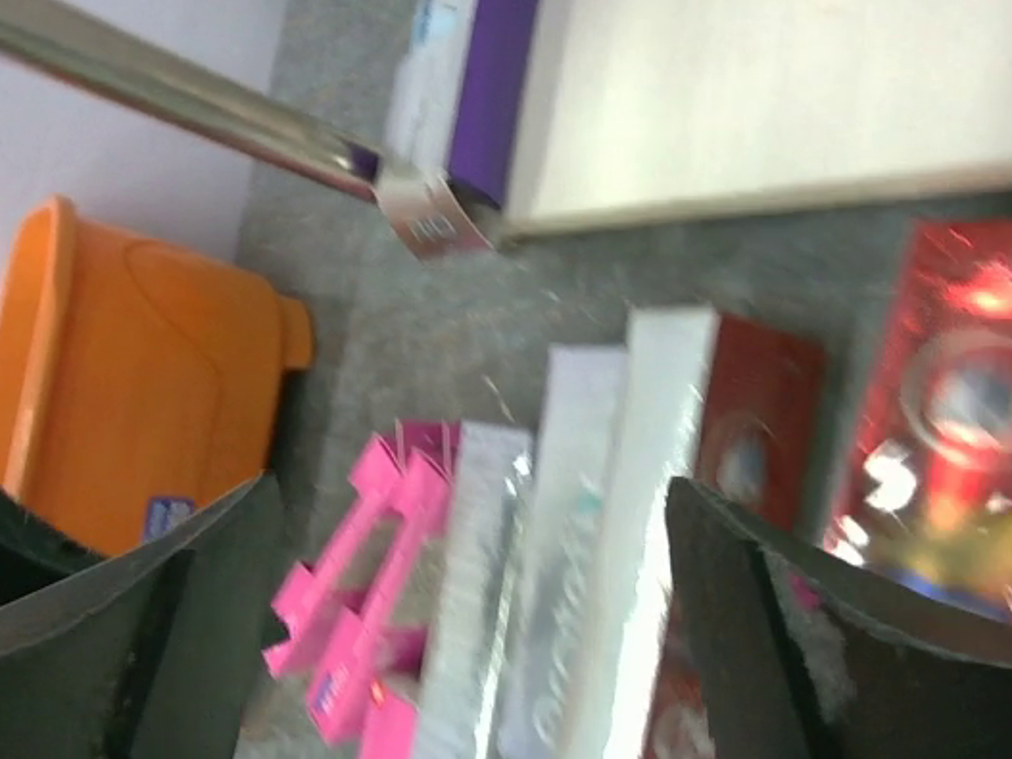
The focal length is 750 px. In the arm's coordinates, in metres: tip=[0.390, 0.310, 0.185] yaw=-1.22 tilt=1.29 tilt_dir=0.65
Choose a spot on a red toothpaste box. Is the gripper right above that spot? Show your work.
Red toothpaste box: pixel (966, 498)
Where the gripper would land: (819, 548)
Offset right in the picture ~ 0.057 m
Offset up in the picture ~ 0.007 m
Picture right, in the arm's axes = (cos(yaw), sin(yaw)) = (cos(-1.22), sin(-1.22)) = (0.344, -0.939)
Picture up, in the arm's axes = (-sin(yaw), cos(yaw)) = (0.939, 0.344)
Move = offset right * picture right + offset up * picture up = 0.057 * (0.344, -0.939) + 0.007 * (0.939, 0.344) = (0.026, -0.051) m
Goal = tip + move = (0.390, 0.310) + (0.026, -0.051) = (0.416, 0.259) m
Length of the move = sqrt(0.026**2 + (-0.051)**2) = 0.057 m
Lined up (within 0.02 m)? 0.057 >= 0.02, so no
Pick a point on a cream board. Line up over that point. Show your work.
Cream board: pixel (719, 73)
Where the gripper would land: (819, 548)
Offset right in the picture ~ 0.017 m (as if seen from straight overhead; perspective puts the point's pixel left of the landing spot)
Offset up in the picture ~ 0.149 m
Picture right, in the arm's axes = (cos(yaw), sin(yaw)) = (cos(-1.22), sin(-1.22)) = (0.344, -0.939)
Picture up, in the arm's axes = (-sin(yaw), cos(yaw)) = (0.939, 0.344)
Move = offset right * picture right + offset up * picture up = 0.017 * (0.344, -0.939) + 0.149 * (0.939, 0.344) = (0.146, 0.035) m
Goal = tip + move = (0.390, 0.310) + (0.146, 0.035) = (0.536, 0.345) m
Length of the move = sqrt(0.146**2 + 0.035**2) = 0.150 m
Already lined up (within 0.02 m)? 0.150 >= 0.02, so no
